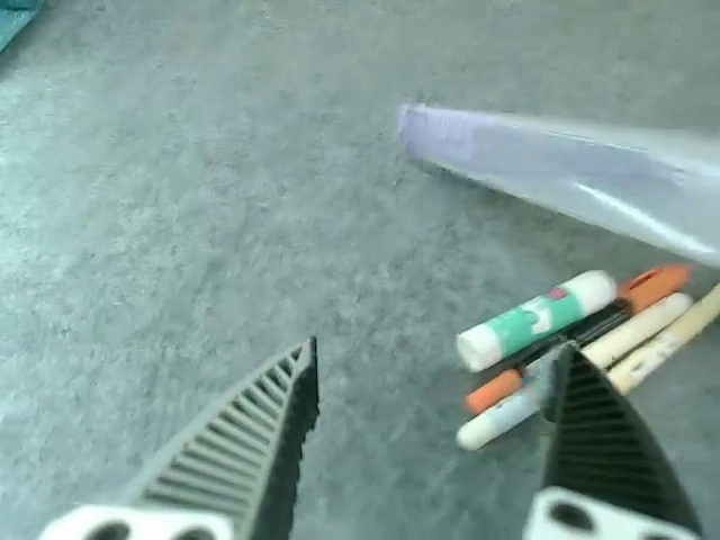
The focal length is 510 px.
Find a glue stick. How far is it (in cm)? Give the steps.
Location: (539, 318)
Edge pixels: (460, 357), (613, 281)
Apparent size = sqrt((613 - 460)^2 + (357 - 281)^2) = 171 px
Real size ≈ 8.8 cm
Distance = focal length * real size / apparent size = 510 * 8.8 / 171 = 26.2 cm
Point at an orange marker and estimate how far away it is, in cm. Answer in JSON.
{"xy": [653, 282], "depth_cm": 26.1}
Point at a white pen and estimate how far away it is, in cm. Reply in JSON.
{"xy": [630, 335], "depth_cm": 24.3}
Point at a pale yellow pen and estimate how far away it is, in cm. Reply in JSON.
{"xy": [681, 331], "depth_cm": 24.8}
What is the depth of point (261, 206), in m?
0.291
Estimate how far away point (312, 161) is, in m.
0.310
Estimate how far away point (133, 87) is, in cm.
34.2
